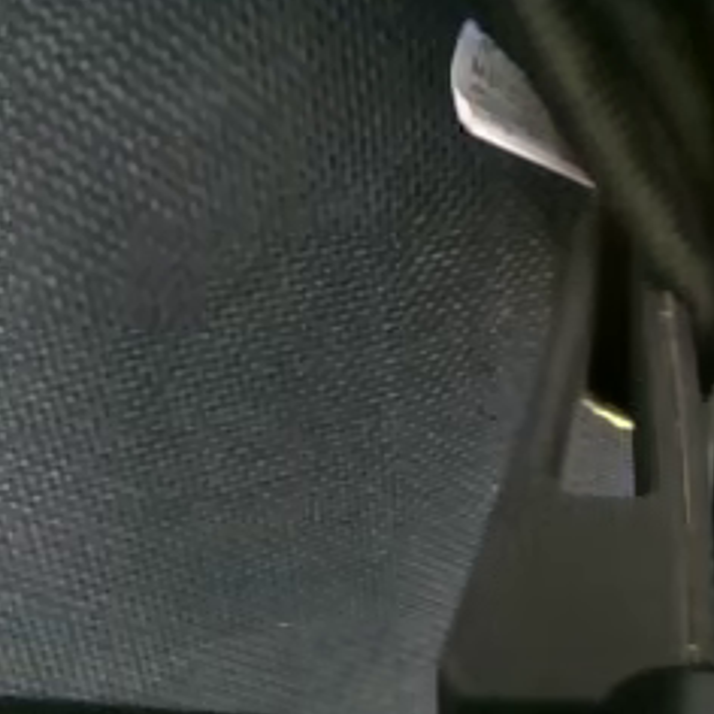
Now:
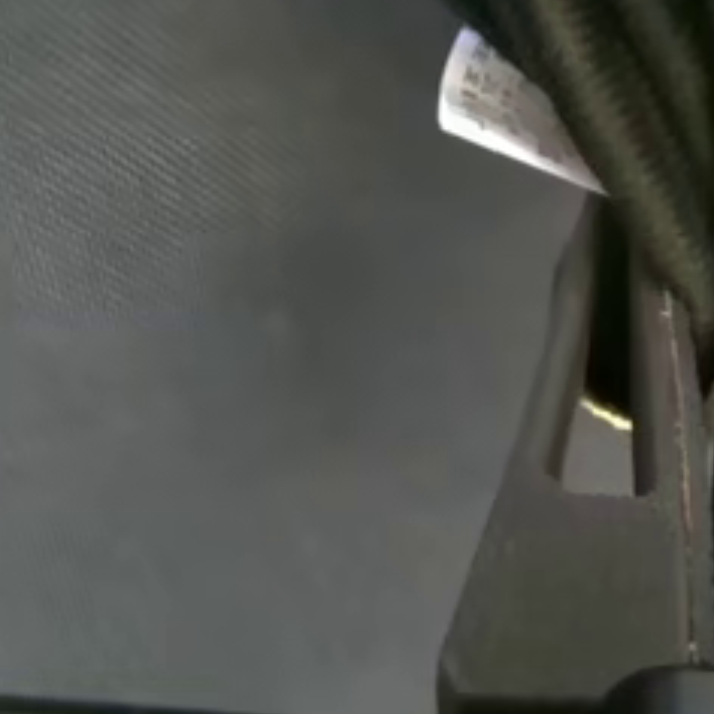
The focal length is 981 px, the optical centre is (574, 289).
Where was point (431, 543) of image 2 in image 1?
out of view
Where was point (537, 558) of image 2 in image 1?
on the gripper
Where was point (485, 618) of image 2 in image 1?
on the gripper
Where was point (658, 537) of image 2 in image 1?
on the gripper
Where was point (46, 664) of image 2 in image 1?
out of view
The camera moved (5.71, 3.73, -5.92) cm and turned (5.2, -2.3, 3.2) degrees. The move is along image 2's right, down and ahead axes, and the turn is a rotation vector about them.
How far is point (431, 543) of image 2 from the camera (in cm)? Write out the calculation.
In image 1: out of view, so can't triangulate
Depth ≈ 23.7 cm
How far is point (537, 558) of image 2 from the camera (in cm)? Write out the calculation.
In image 1: it moves with the camera, so can't triangulate
Depth ≈ 8.7 cm
